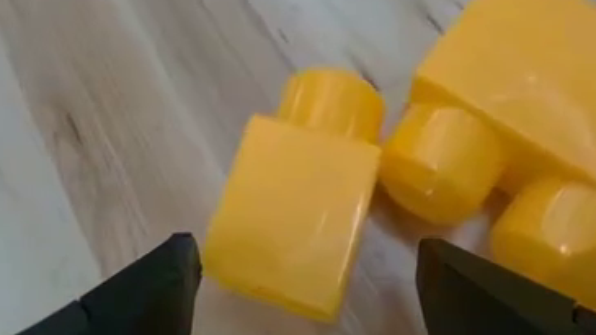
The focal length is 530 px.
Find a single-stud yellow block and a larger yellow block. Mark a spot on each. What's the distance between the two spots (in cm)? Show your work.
Single-stud yellow block: pixel (298, 205), depth ≈ 11.3 cm
Larger yellow block: pixel (585, 100), depth ≈ 11.5 cm
Difference across the image ≈ 6.6 cm
Depth difference = 11.5 - 11.3 = 0.2 cm
Distance = √(difference across the image² + depth difference²) = √(6.6² + 0.2²) = 6.6 cm
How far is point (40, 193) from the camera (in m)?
0.159
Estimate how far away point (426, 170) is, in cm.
11.8
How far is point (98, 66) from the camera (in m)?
0.171
